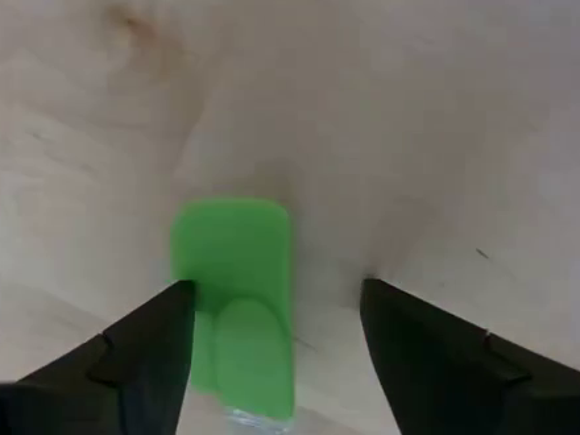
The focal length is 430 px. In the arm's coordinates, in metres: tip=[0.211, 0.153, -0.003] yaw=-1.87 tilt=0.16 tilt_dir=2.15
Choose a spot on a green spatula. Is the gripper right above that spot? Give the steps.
Green spatula: pixel (236, 301)
Going straight down, the gripper lands at: (276, 295)
Offset right in the picture: about -0.010 m
Offset up in the picture: about 0.002 m
Picture right, in the arm's axes = (cos(yaw), sin(yaw)) = (cos(-1.87), sin(-1.87)) = (-0.295, -0.956)
Picture up, in the arm's axes = (-sin(yaw), cos(yaw)) = (0.956, -0.295)
Move = offset right * picture right + offset up * picture up = -0.010 * (-0.295, -0.956) + 0.002 * (0.956, -0.295) = (0.005, 0.009) m
New position = tip + move = (0.211, 0.153) + (0.005, 0.009) = (0.216, 0.162) m
Distance to move = sqrt(0.005^2 + 0.009^2) = 0.010 m
Lined up (within 0.02 m)? 0.010 < 0.02, so yes
